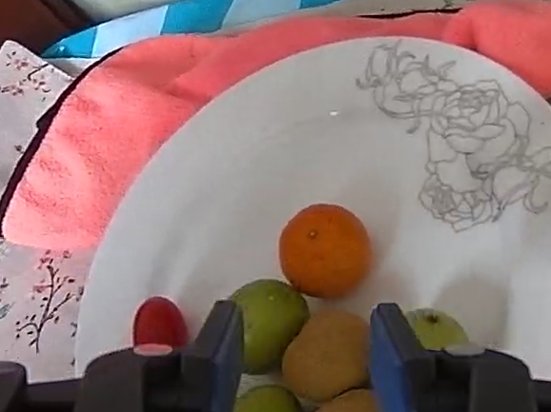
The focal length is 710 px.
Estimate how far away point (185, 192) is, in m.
0.296
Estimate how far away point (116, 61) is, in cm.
37.2
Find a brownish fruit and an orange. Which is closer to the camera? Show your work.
Brownish fruit: pixel (326, 357), depth ~ 20.5 cm
Orange: pixel (321, 252), depth ~ 22.6 cm
Compare the depths: 20.5 < 22.6
Closer: brownish fruit
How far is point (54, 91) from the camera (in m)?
0.450
